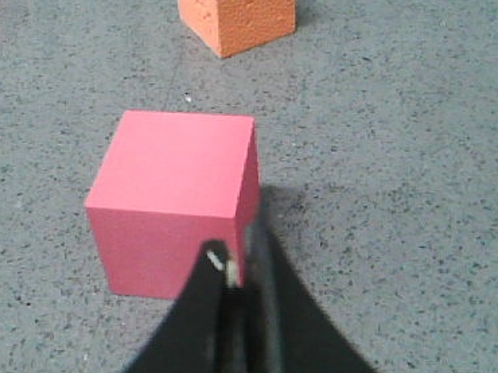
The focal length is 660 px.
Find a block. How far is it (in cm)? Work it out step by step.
Location: (176, 179)
Edge pixels: (167, 298), (176, 114)
Apparent span = sqrt((176 - 167)^2 + (298 - 114)^2) = 184 px
Real span: about 8.2 cm
Depth = focal length * real span / apparent span = 660 * 8.2 / 184 = 29.4 cm
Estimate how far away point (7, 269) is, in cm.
31.9
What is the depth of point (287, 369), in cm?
7.4
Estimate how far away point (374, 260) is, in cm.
30.8
